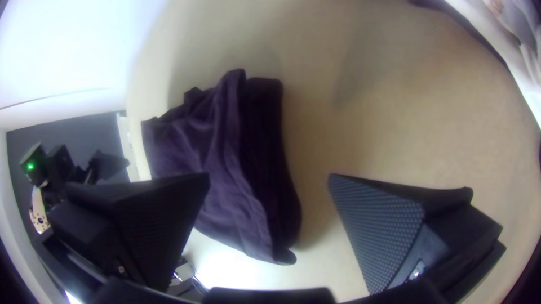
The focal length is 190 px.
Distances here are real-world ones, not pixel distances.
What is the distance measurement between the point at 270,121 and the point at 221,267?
346 mm

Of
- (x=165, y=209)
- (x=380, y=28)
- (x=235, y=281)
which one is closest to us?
(x=165, y=209)

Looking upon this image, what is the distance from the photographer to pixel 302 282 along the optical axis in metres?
0.186

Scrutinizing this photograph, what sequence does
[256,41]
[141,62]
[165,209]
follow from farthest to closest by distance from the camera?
1. [141,62]
2. [256,41]
3. [165,209]

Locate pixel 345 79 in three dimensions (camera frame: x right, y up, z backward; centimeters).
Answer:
(5.4, 3.6, -13.1)

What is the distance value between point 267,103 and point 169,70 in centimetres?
24.9

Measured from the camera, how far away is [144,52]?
411mm

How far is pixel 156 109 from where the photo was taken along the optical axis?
0.369m

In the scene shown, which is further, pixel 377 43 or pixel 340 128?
pixel 340 128

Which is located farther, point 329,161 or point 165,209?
point 329,161

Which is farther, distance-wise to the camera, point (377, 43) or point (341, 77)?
point (341, 77)

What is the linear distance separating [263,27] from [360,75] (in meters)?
0.103

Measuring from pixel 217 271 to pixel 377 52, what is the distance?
0.474 m

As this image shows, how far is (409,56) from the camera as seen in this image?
98 mm

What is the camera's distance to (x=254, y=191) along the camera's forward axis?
0.118 m

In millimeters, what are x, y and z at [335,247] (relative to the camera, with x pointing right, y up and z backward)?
(61, -114, -154)

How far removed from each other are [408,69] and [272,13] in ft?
0.417

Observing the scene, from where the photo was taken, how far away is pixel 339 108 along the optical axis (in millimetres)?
137

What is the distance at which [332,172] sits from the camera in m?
0.148

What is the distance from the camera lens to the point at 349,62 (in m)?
0.126

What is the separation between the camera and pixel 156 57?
1.140 ft

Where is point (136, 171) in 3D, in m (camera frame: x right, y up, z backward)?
(-0.567, -0.178, -0.657)

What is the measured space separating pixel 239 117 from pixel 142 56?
19.81 inches
